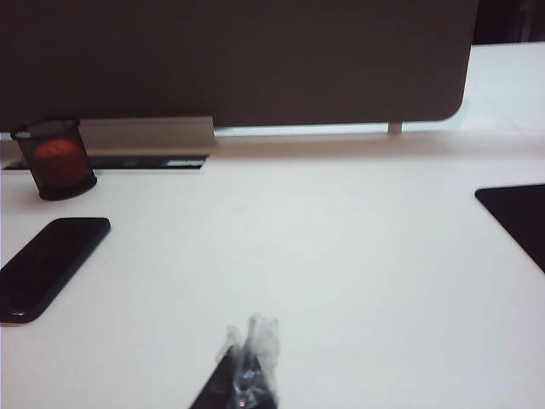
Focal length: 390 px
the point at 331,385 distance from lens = 28.6 cm
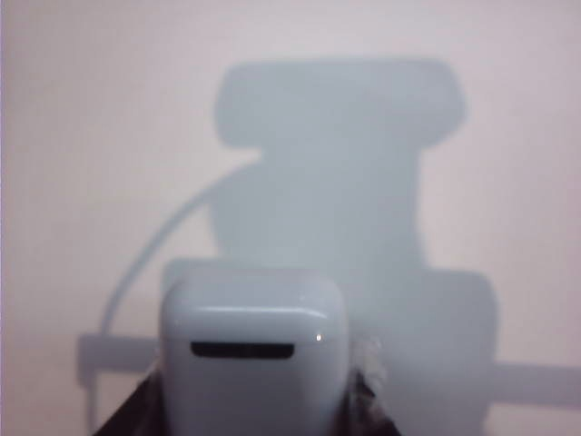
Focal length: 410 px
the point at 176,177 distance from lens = 15.1 cm
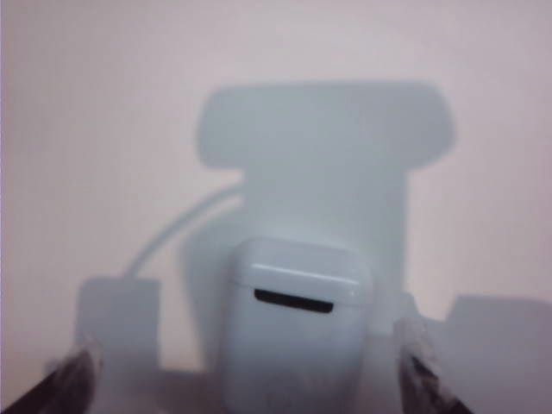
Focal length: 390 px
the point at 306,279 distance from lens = 11.0 cm
